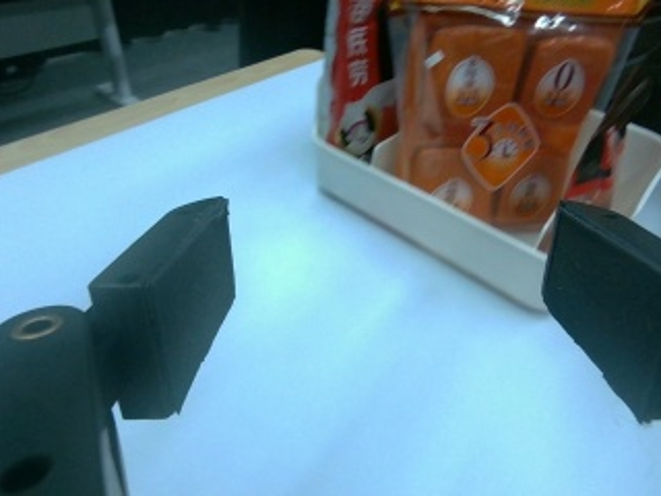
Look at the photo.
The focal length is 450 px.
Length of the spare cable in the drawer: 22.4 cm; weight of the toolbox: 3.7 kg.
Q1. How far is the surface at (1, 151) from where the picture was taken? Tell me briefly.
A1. Depth: 403mm.

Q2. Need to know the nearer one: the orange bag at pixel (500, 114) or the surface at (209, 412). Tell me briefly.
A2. Going with the surface at (209, 412).

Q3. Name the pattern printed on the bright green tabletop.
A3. The tabletop isn't bright green or patterned; it is plain and white to pale blue.

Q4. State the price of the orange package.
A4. Can't tell from the photo.

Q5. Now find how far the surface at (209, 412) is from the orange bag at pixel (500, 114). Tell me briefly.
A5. approx 254mm

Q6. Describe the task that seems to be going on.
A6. A robot gripper with open jaws seems to be approaching packaged goods in a white tray, perhaps to pick something up.

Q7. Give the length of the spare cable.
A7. 22.4 cm.

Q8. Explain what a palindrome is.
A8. A palindrome is a word or phrase that reads the same forwards and backwards, such as "level".

